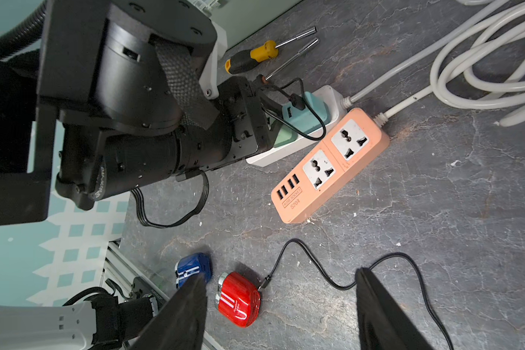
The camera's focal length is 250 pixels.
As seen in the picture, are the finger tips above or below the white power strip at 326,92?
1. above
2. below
2. below
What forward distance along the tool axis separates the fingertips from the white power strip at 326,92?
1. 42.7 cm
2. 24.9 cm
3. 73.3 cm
2. 24.9 cm
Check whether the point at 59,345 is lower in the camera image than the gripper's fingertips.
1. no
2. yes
2. yes
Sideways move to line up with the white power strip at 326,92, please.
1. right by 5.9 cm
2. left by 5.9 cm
1. right by 5.9 cm
